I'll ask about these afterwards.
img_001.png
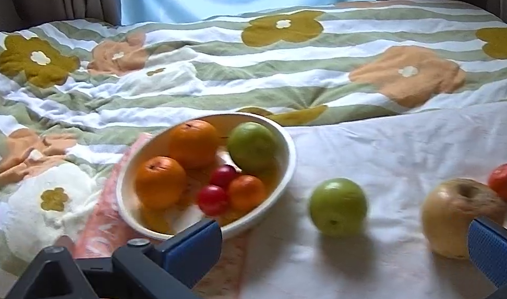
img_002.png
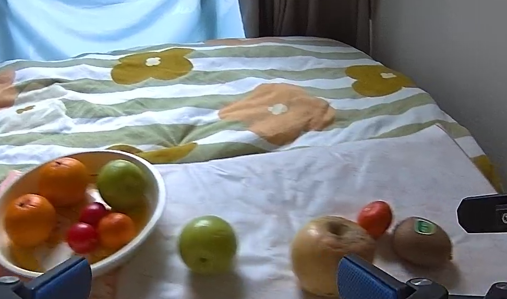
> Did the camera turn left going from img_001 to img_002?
no
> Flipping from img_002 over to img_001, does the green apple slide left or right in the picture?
right
